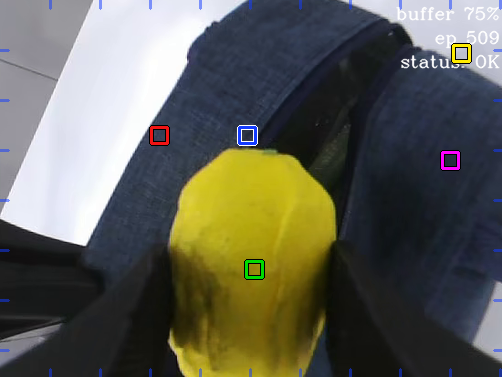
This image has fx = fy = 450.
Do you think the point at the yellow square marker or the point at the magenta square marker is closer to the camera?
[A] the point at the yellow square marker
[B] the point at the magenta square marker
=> B
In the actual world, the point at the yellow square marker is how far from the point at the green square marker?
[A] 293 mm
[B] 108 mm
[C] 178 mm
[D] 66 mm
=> A
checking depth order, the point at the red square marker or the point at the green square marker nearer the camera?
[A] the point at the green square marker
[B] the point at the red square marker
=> A
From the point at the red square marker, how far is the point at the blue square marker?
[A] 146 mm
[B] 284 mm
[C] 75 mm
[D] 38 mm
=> D
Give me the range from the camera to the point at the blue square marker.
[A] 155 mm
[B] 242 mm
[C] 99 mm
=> A
